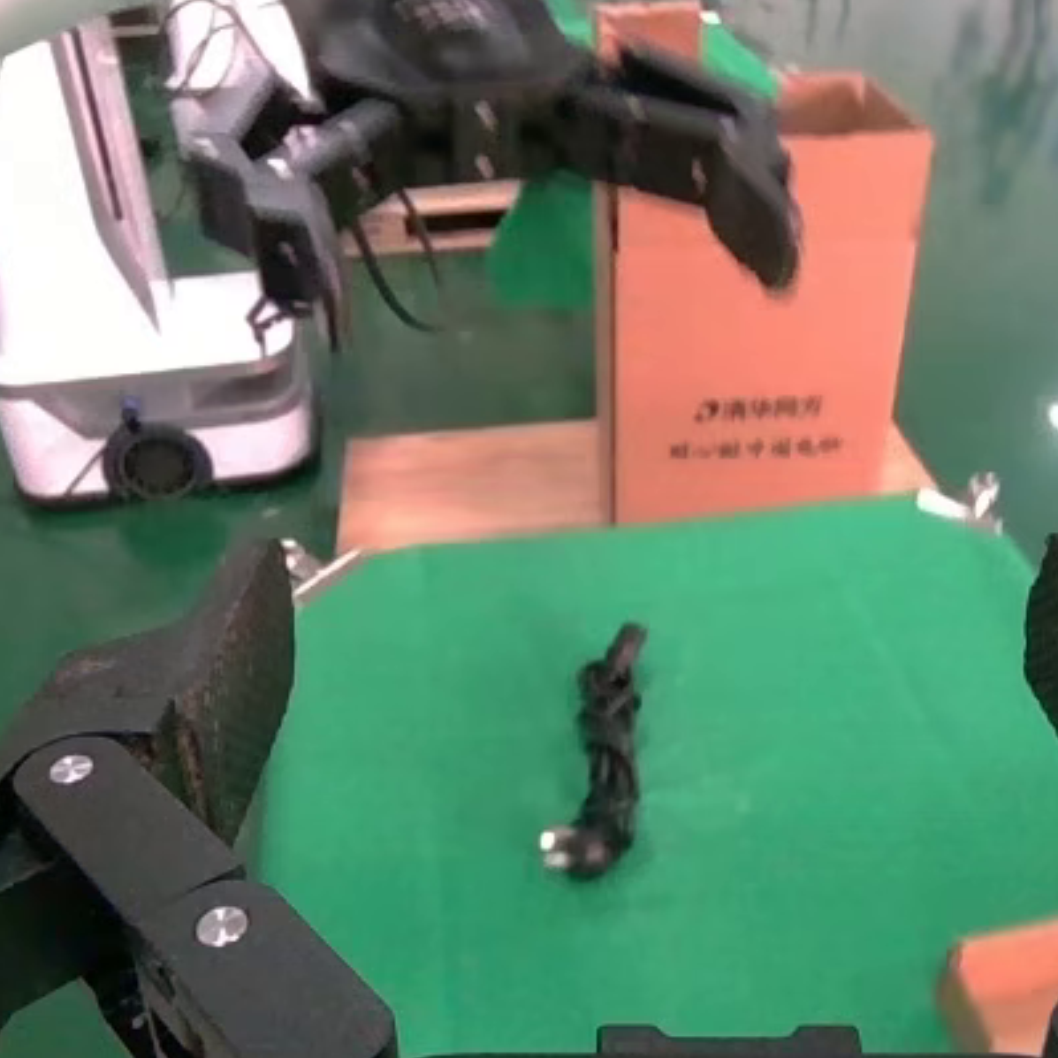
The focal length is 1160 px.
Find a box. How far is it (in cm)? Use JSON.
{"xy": [746, 369], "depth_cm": 163.3}
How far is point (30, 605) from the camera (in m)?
2.137
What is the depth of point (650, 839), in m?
0.712
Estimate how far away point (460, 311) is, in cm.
303.2
